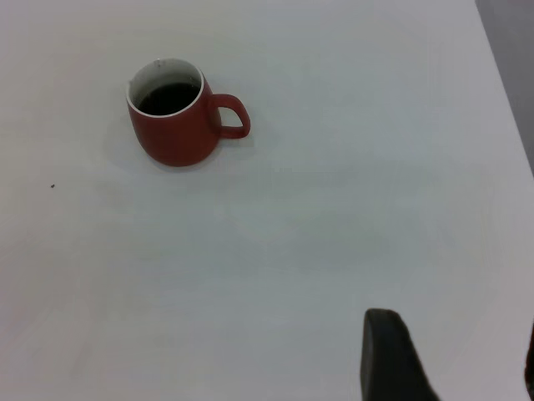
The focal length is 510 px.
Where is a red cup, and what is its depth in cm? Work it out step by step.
Position in the image: (180, 138)
Endpoints: (157, 60), (208, 154)
Size in pixels = √((208 − 157)² + (154 − 60)²) = 107 px
Actual size ≈ 11.4 cm
Distance from the camera = focal length × actual size / size in pixels = 510 × 11.4 / 107 = 54.3 cm
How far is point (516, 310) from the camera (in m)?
0.48
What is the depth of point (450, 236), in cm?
51.5
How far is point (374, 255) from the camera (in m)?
0.51
